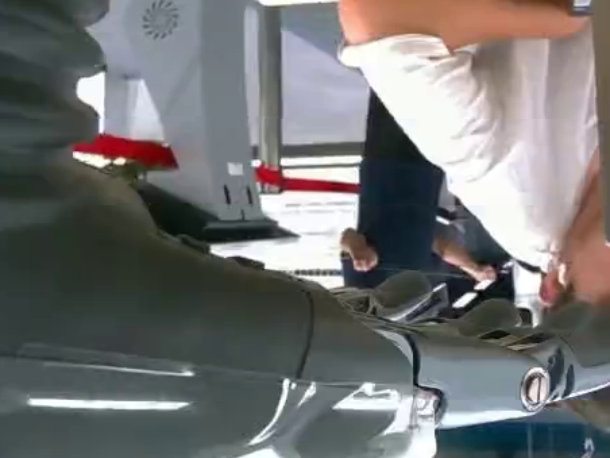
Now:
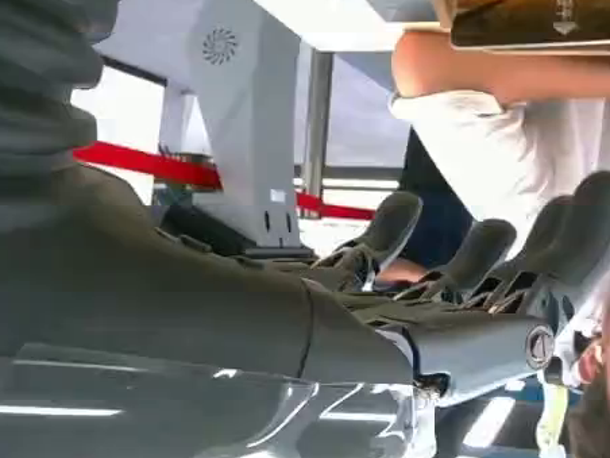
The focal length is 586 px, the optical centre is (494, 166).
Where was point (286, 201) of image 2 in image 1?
[245, 175]
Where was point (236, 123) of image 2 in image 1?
[186, 98]
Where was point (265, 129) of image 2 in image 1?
[216, 101]
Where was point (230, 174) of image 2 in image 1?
[183, 151]
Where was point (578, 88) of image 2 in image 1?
[523, 28]
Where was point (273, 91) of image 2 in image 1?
[221, 62]
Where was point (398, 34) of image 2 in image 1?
out of view
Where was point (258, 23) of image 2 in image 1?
out of view
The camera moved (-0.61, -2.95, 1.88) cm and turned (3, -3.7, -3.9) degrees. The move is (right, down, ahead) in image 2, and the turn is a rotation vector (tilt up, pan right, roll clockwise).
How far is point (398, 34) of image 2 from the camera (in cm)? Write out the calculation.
Match in image 1: out of view, so can't triangulate
Estimated depth ≈ 56.6 cm
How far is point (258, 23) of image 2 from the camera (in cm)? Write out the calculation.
Match in image 1: out of view, so can't triangulate
Estimated depth ≈ 130.9 cm
